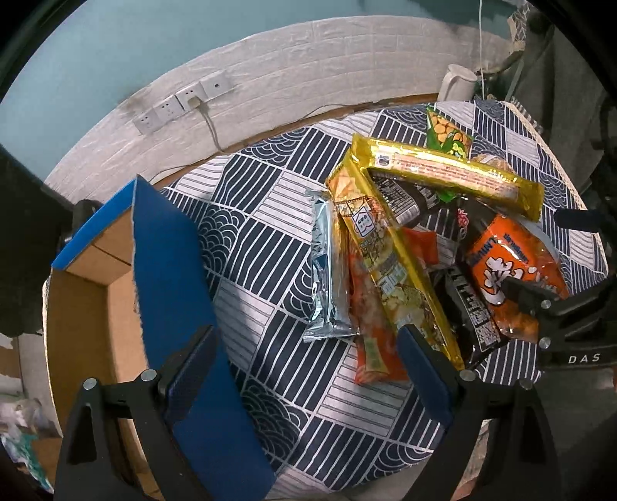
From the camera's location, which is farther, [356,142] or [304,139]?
[304,139]

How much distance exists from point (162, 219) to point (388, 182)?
23.6 centimetres

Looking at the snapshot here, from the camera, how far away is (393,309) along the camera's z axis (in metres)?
0.173

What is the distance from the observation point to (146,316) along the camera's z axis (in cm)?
12.3

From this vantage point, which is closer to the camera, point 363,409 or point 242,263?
point 363,409

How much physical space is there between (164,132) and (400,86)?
2.942ft

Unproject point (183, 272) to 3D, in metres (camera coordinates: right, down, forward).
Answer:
(-0.115, 0.012, 0.200)

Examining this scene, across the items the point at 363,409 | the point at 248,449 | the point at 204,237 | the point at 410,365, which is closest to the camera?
the point at 410,365

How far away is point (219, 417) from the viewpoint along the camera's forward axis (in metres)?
0.144

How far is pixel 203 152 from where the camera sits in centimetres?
76.2

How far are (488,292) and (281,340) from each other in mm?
187

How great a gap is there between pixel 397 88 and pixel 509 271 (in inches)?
36.04

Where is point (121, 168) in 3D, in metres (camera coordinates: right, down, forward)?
(-0.704, -0.346, 0.641)

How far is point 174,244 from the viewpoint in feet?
0.665

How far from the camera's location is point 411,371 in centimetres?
9.0

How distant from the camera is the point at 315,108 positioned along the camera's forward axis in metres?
0.742

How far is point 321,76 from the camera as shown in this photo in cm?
61.4
